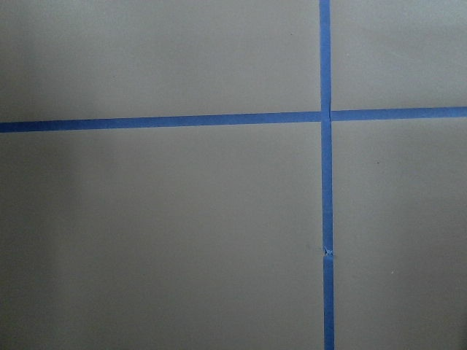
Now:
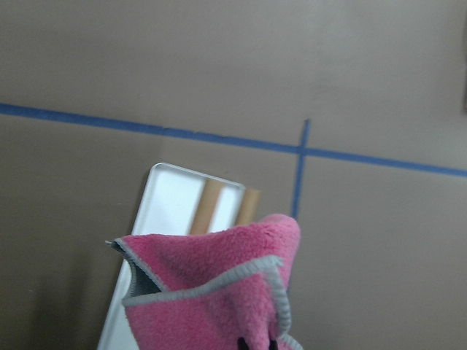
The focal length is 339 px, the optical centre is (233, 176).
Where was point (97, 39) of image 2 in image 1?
out of view
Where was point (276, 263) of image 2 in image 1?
out of view
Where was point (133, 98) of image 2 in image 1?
out of view
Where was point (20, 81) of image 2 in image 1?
[428, 82]
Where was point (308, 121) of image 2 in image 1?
out of view
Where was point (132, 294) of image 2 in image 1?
out of view
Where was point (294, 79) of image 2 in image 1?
out of view
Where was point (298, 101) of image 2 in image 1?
out of view
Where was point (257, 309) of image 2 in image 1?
out of view
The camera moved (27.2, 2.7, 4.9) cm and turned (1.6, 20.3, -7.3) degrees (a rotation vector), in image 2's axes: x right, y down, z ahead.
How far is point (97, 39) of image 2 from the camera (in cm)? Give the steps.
Same point in image 1: out of view, so can't triangulate
Depth ≈ 33.7 cm
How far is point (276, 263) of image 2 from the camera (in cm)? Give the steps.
Same point in image 1: out of view, so can't triangulate
Depth ≈ 15.1 cm
